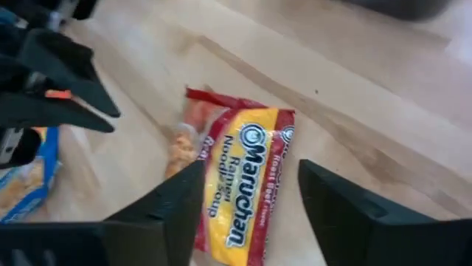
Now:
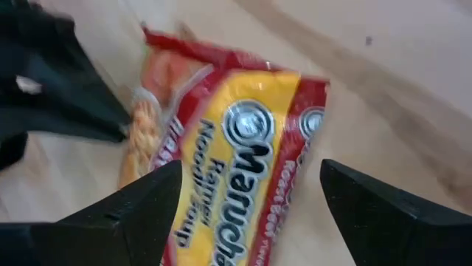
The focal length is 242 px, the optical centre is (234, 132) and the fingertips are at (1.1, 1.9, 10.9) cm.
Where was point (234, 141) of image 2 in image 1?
[245, 145]
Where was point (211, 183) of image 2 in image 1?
[231, 171]
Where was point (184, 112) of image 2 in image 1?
[214, 132]
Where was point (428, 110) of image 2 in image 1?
[351, 125]
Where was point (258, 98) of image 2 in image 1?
[257, 122]
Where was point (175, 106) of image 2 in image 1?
[208, 130]
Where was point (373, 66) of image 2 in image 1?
[320, 104]
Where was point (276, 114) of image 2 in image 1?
[268, 130]
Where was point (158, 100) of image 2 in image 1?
[195, 128]
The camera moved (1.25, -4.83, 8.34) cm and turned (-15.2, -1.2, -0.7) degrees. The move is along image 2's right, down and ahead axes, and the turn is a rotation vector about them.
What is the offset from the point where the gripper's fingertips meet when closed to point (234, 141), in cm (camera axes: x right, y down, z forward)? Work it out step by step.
In image 1: (245, 145)
Lens distortion: small
Without the rotation = (245, 145) rotated by (15.2, 1.2, 0.7) degrees = (251, 80)
Disparity in y = 80 − 141 = -61 px
Pixels from centre = 80 − 132 = -52 px
Depth = (focal length × move down − pixels from centre × move ahead) ÷ disparity = (242 × (-4.83) − (-52) × 8.34) ÷ (-61) = (-1168.86 − (-433.68)) ÷ (-61) = -735.18 ÷ (-61) = 12.1 cm
Right of the camera = (x − centre x) × depth ÷ focal length = (234 − 234) × 12.1 ÷ 242 = 0.0 cm
Down from the camera = (y − centre y) × depth ÷ focal length = (141 − 132) × 12.1 ÷ 242 = 0.4 cm
From the fingertips = (right, down, depth) − fingertips = (0.0, 0.4, 12.1) − (1.1, 1.9, 10.9) = (-1.1, -1.5, 1.2) cm
Between the fingers? no
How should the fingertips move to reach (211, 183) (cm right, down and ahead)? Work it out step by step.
In image 1: (231, 171)
Lens distortion: small
Without the rotation = (231, 171) rotated by (15.2, 1.2, 0.7) degrees = (236, 106)
Disparity in y = 106 − 183 = -77 px
Pixels from centre = 106 − 132 = -26 px
Depth = (focal length × move down − pixels from centre × move ahead) ÷ disparity = (242 × (-4.83) − (-26) × 8.34) ÷ (-77) = (-1168.86 − (-216.84)) ÷ (-77) = -952.02 ÷ (-77) = 12.4 cm
Right of the camera = (x − centre x) × depth ÷ focal length = (211 − 234) × 12.4 ÷ 242 = -1.2 cm
Down from the camera = (y − centre y) × depth ÷ focal length = (183 − 132) × 12.4 ÷ 242 = 2.6 cm
From the fingertips = (right, down, depth) − fingertips = (-1.2, 2.6, 12.4) − (1.1, 1.9, 10.9) = (-2.3, 0.7, 1.5) cm
Between the fingers? maybe
